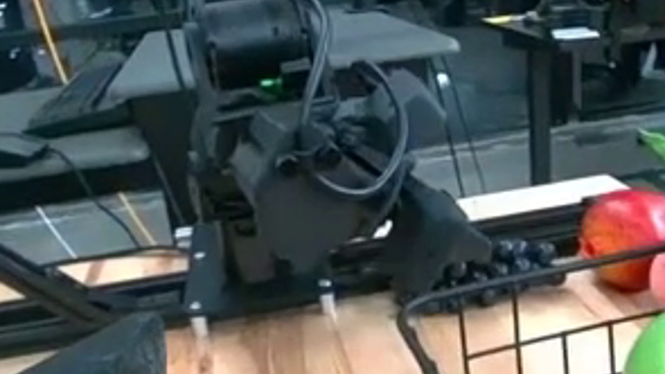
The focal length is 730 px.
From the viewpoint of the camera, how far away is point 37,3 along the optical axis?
11.121ft

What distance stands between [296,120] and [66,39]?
10.853 ft

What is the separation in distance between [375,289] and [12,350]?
29.5 centimetres

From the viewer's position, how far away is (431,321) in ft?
1.81

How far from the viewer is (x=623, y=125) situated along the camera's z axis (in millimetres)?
3489

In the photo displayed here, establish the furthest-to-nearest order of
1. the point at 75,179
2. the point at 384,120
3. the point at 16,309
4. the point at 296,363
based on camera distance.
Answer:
the point at 75,179 > the point at 16,309 > the point at 296,363 > the point at 384,120

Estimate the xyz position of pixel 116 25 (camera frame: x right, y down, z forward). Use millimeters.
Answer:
(-998, -744, 3436)

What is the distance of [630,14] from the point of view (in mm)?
2094

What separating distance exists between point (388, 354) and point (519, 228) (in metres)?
0.22

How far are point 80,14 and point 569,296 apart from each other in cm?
327.9

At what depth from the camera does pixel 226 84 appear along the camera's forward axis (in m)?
0.46

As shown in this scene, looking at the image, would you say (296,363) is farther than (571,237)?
No

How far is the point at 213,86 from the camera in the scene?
46.9 cm

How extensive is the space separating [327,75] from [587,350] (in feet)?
0.83

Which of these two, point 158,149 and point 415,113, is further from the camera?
point 158,149

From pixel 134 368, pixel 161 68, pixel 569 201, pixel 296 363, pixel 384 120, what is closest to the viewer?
pixel 134 368

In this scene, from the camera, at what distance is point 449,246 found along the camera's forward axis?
1.581ft

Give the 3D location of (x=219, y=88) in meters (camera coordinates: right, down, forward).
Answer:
(-0.070, -0.061, 0.463)

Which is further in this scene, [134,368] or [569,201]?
[569,201]

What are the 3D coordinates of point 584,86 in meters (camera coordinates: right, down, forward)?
(1.215, -0.481, 3.469)

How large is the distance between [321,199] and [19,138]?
0.65m

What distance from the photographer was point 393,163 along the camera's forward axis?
0.44 metres

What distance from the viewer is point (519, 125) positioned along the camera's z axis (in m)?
3.65
